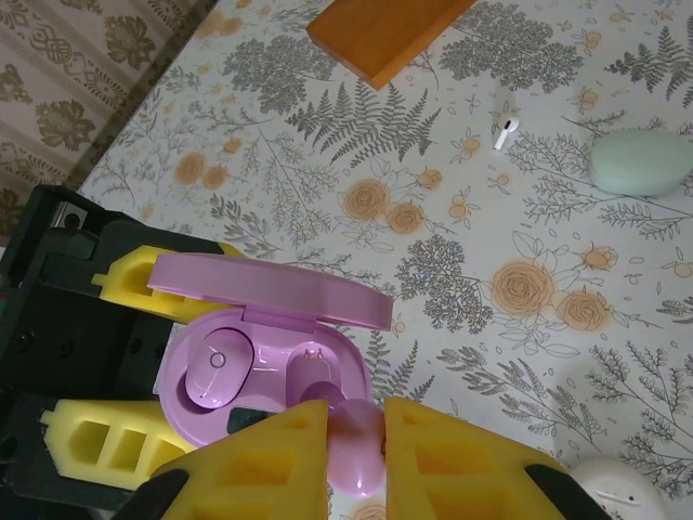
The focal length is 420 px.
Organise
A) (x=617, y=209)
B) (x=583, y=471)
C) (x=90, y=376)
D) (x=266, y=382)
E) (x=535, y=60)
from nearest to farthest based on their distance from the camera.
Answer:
(x=266, y=382) < (x=90, y=376) < (x=583, y=471) < (x=617, y=209) < (x=535, y=60)

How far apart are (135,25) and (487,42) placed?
0.470 meters

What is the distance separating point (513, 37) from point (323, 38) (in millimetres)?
188

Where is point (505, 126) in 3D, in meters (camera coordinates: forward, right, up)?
(0.333, 0.123, 0.106)

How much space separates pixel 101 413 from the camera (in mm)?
115

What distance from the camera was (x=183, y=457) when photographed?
6.7 centimetres

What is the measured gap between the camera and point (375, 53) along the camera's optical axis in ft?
1.327

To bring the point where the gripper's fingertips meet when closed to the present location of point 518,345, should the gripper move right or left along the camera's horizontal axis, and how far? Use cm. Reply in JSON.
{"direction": "right", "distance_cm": 11.4}

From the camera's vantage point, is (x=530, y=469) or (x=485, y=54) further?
(x=485, y=54)

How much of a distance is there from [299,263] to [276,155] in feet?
0.407

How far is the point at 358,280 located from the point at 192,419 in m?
0.245

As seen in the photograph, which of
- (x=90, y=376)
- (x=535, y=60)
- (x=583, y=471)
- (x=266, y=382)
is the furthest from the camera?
(x=535, y=60)

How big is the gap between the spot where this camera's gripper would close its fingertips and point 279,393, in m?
0.030

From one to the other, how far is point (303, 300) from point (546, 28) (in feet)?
1.259

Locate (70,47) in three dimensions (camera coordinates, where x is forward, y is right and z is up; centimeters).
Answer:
(52.0, -34.7, 26.5)

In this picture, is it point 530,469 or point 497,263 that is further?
point 497,263

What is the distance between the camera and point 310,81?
17.50 inches

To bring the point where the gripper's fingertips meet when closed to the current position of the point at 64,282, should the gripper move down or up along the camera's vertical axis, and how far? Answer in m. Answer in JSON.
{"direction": "up", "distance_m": 0.028}

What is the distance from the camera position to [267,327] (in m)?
0.114

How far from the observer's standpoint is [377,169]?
377 mm

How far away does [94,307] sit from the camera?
0.146 meters

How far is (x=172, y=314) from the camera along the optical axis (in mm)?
128

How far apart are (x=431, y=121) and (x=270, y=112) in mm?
178

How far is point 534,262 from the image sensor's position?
303 millimetres

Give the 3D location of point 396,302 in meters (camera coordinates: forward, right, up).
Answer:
(0.329, 0.037, -0.033)

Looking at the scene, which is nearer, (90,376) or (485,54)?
(90,376)

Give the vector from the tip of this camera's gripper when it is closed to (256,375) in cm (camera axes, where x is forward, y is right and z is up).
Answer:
(2.0, -2.6, 0.5)
